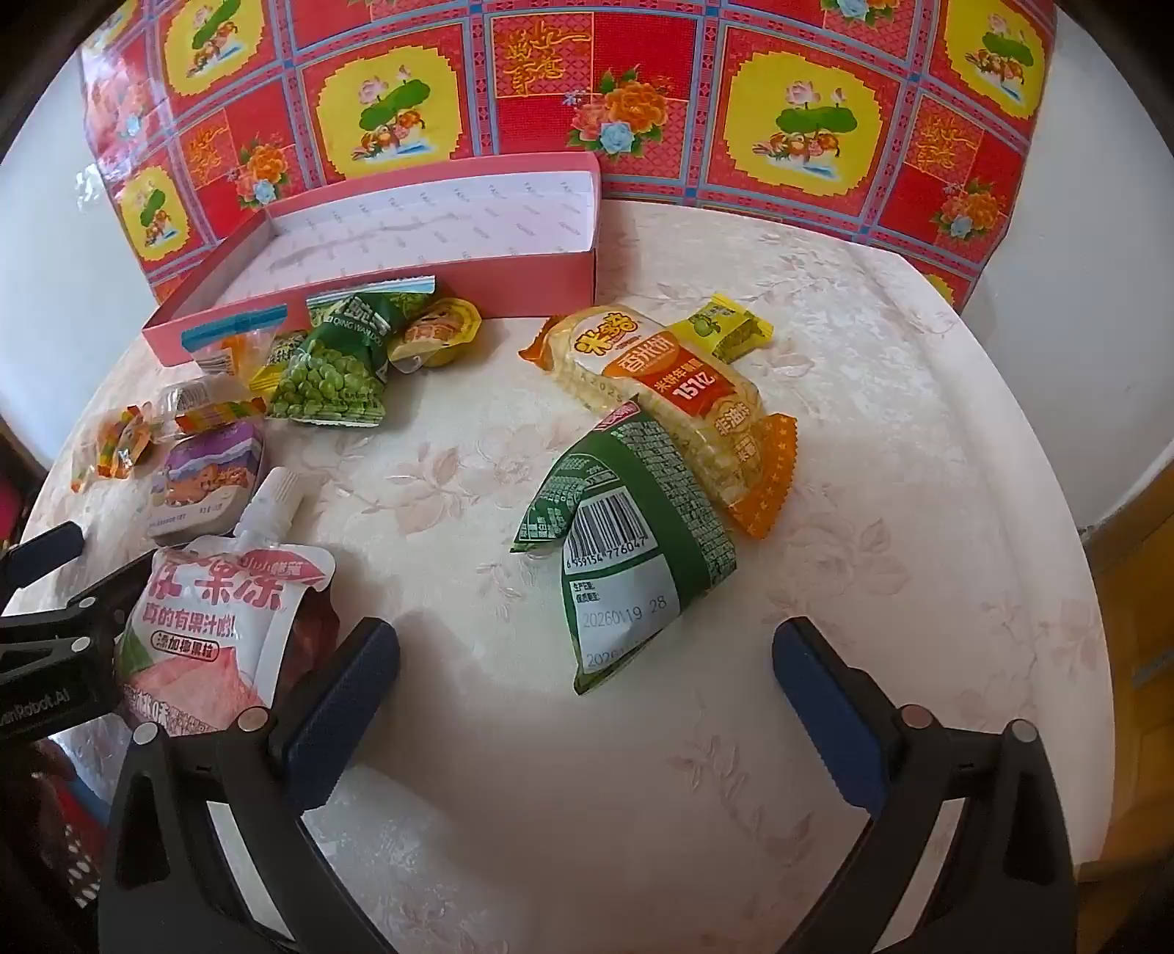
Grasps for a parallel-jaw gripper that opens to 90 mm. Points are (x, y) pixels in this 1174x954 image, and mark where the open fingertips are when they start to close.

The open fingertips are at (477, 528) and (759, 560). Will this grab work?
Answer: Yes

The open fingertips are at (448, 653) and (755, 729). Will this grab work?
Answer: No

